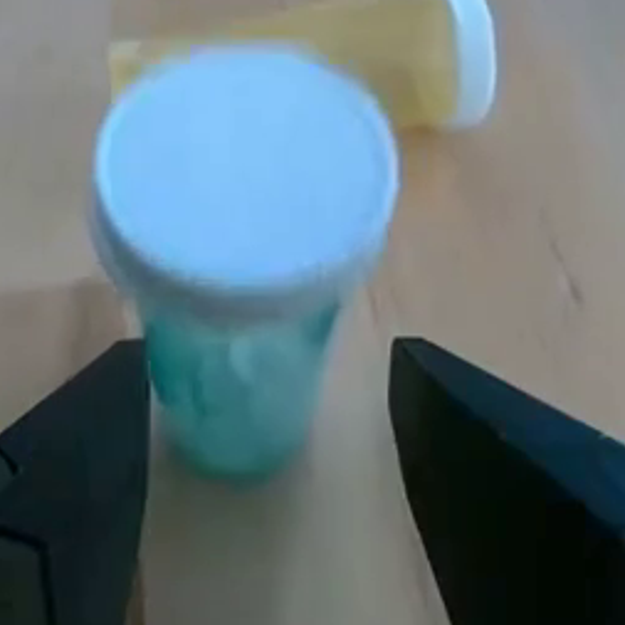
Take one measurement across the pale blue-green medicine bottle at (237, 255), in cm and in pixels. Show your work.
Physical size ≈ 2.2 cm
Opposite edges: (94, 200), (345, 297)
Apparent size = √((345 - 94)² + (297 - 200)²) = 269 px
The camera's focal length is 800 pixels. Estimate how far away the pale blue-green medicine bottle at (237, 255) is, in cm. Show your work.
Depth = focal length · physical size / apparent size = 800 · 2.2 / 269 = 6.5 cm
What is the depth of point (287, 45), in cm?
15.3
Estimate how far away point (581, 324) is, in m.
0.128
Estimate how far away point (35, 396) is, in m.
0.122
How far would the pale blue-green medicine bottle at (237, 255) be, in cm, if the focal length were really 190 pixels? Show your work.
Depth = focal length · physical size / apparent size = 190 · 2.2 / 269 = 1.6 cm
